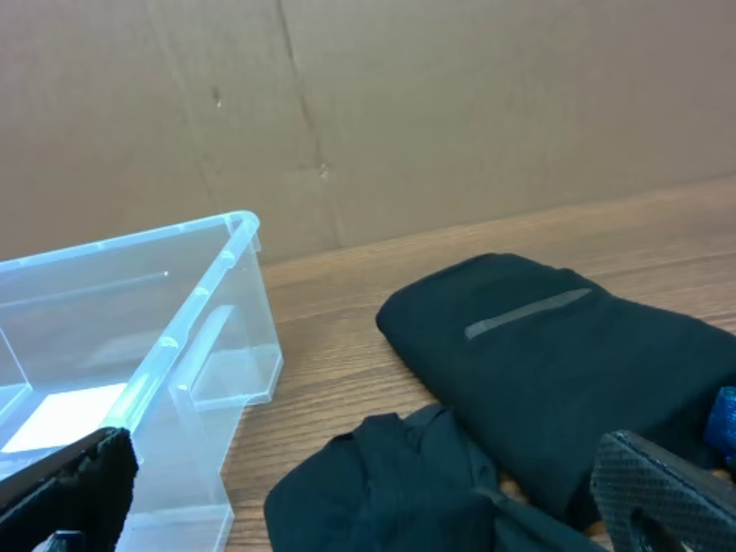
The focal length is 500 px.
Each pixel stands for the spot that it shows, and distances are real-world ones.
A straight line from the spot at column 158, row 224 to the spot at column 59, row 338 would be 22 centimetres long.
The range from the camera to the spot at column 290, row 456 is 35 centimetres.
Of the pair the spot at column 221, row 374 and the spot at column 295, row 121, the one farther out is the spot at column 295, row 121.
